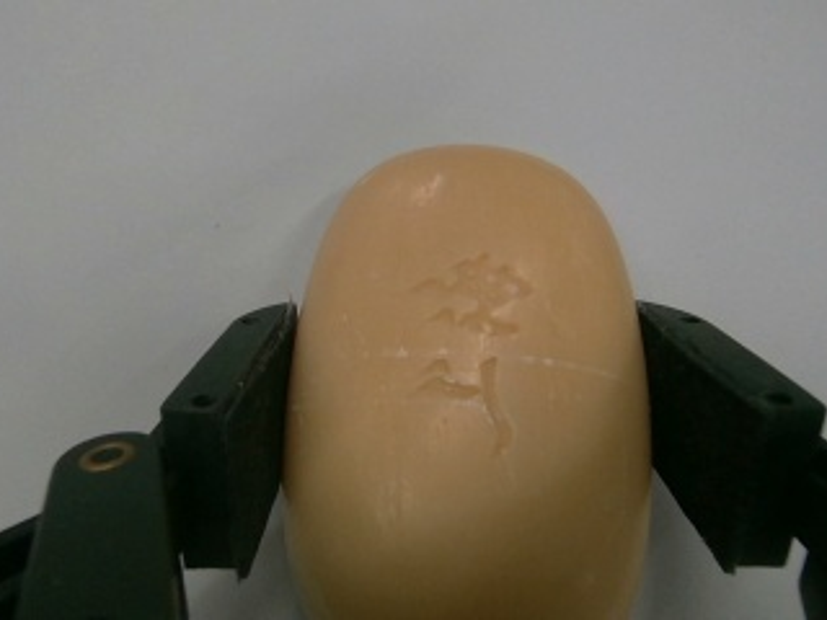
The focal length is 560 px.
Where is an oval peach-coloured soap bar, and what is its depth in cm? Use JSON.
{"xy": [469, 450], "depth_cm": 6.9}
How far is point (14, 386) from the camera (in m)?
0.108
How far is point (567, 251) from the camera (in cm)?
8.2
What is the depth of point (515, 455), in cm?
6.9
